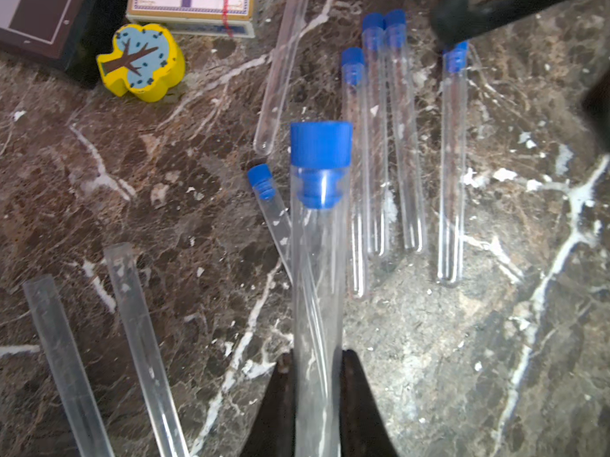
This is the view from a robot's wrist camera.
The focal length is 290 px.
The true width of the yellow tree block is 5.6 centimetres.
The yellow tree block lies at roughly 20.4 centimetres from the camera.
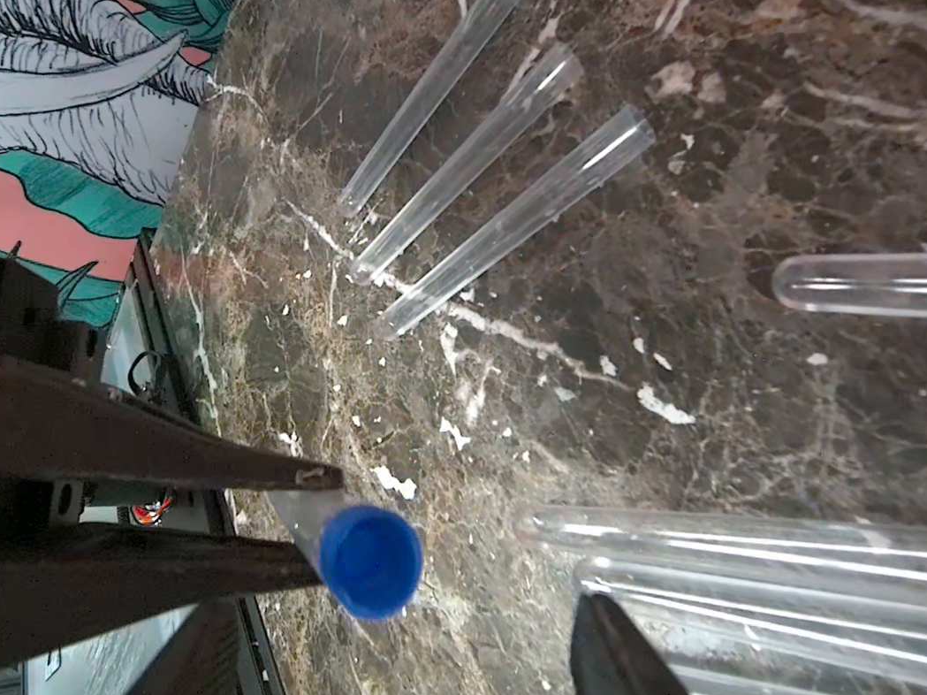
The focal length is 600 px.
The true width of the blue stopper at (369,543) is 1.7 centimetres.
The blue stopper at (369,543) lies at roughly 9.8 centimetres from the camera.
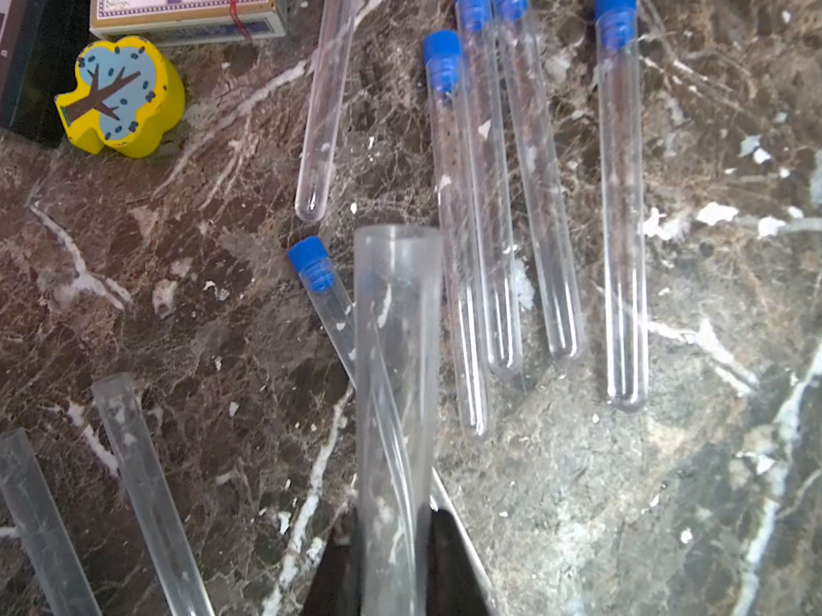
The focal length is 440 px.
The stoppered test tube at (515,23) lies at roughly 19.6 centimetres from the camera.
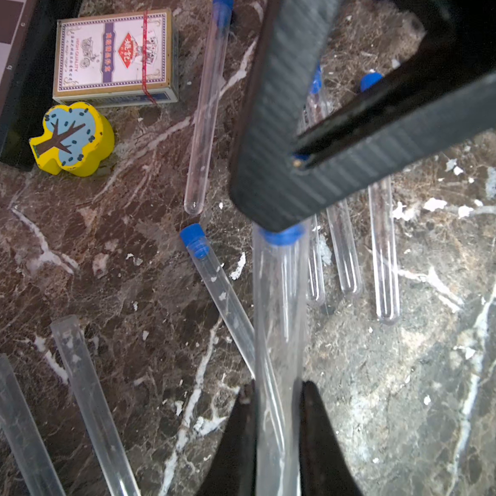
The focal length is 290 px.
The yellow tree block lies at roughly 20.7 centimetres from the camera.
